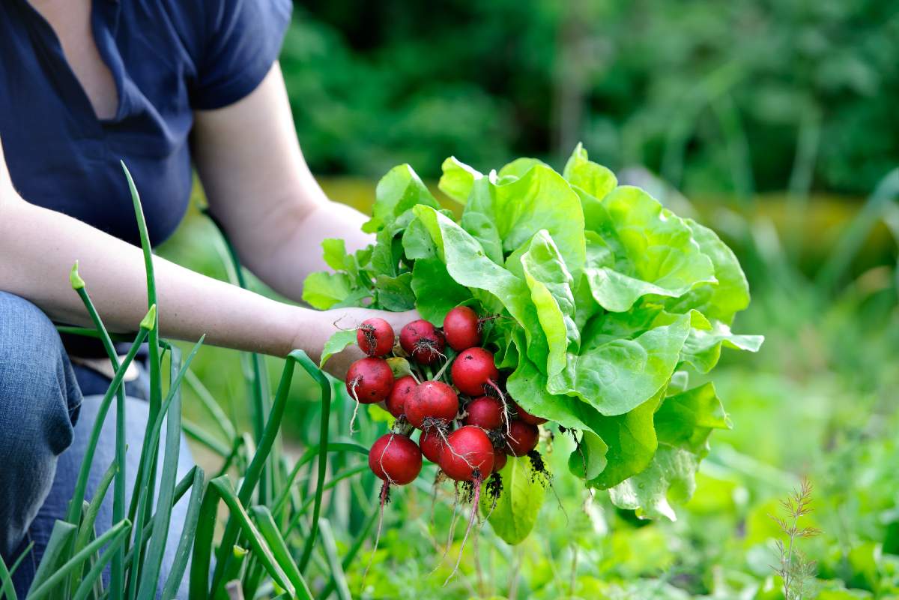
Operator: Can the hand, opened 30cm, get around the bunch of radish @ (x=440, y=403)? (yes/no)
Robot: Yes.
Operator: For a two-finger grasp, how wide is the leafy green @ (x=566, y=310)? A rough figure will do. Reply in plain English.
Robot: Just about 26cm.
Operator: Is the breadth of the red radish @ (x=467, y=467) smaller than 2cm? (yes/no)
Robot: No.
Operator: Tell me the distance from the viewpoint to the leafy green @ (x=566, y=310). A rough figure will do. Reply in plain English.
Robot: About 86cm from the camera.
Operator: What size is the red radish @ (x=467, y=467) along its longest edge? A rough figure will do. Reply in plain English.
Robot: I'd say 10cm.
